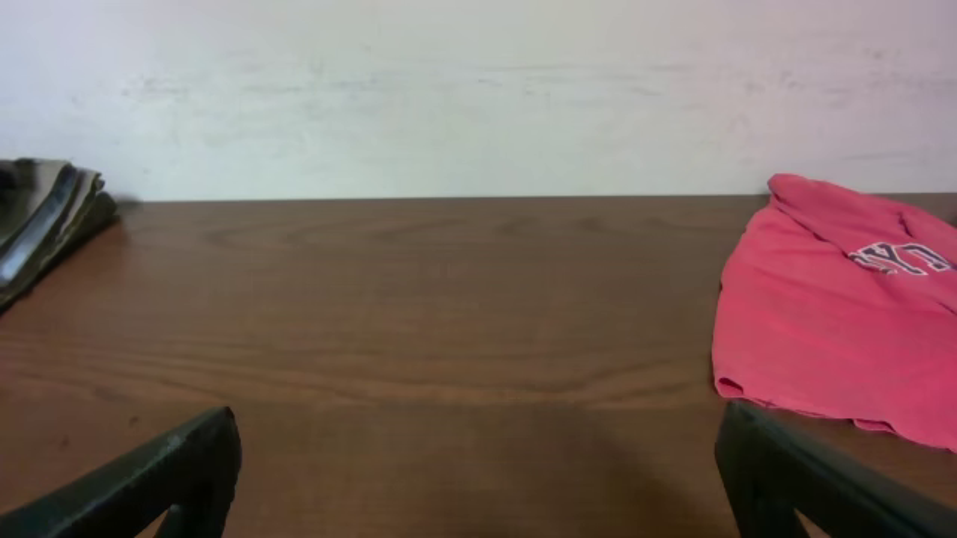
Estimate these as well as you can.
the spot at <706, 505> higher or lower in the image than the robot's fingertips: Lower.
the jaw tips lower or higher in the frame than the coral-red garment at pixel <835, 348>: Lower.
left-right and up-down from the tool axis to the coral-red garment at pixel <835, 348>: 25 centimeters to the right, then 12 centimeters down.
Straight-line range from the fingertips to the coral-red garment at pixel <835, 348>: 35 centimeters.
